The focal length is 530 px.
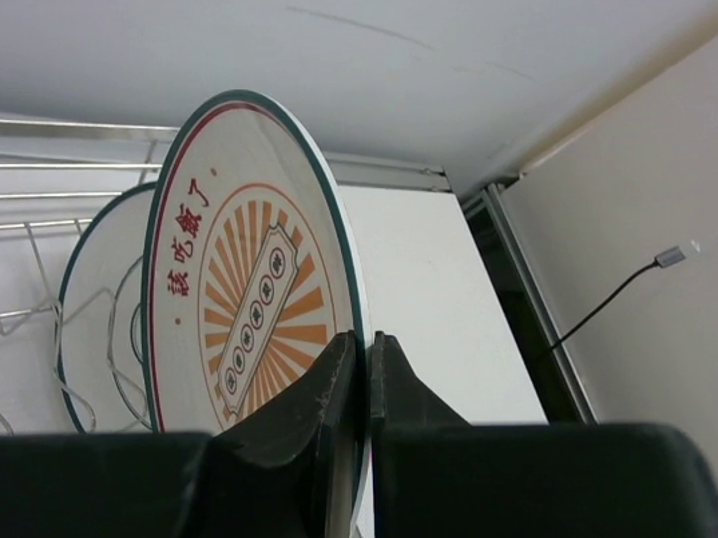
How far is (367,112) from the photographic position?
2.049ft

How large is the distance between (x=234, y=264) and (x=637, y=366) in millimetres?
735

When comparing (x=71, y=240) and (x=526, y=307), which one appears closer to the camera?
(x=71, y=240)

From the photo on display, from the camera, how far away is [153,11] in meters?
0.413

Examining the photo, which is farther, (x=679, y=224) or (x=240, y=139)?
(x=679, y=224)

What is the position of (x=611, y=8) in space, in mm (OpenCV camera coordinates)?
(291, -301, 590)

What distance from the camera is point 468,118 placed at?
28.05 inches

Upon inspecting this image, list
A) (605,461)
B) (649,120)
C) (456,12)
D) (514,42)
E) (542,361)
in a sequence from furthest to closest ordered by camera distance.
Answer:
(542,361) → (649,120) → (514,42) → (456,12) → (605,461)

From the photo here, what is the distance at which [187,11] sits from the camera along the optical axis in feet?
1.389

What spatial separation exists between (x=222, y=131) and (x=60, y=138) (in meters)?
0.301

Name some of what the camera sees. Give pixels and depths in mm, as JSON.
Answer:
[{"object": "upright sunburst plate", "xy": [244, 295], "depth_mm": 200}]

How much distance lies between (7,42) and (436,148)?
1.697ft

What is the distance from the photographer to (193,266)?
0.222m

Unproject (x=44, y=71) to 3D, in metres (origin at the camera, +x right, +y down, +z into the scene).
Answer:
(-0.247, -0.156, 0.428)

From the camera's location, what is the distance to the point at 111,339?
0.349 metres

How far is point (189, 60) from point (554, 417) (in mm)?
744

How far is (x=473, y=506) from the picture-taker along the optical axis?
30 millimetres

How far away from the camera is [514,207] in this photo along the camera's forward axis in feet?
2.970
